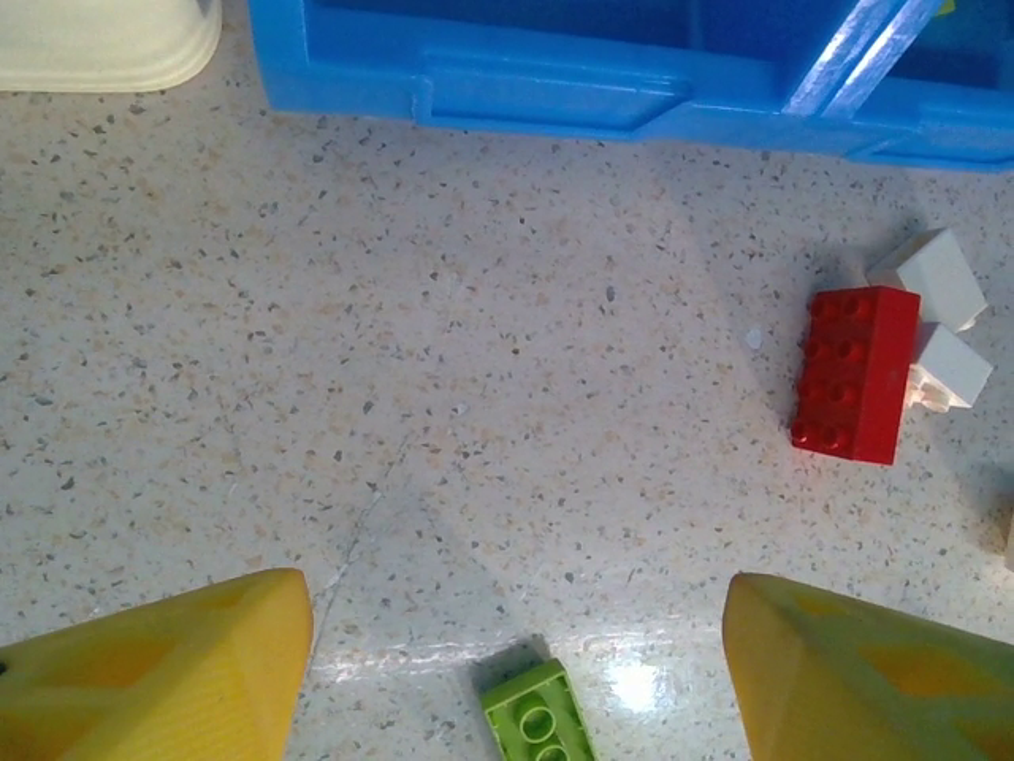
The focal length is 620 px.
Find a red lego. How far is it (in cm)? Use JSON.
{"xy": [850, 389], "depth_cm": 22.2}
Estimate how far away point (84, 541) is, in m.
0.19
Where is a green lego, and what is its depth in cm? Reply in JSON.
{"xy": [533, 714], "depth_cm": 21.7}
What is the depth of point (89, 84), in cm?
17.5
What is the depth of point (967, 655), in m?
0.07
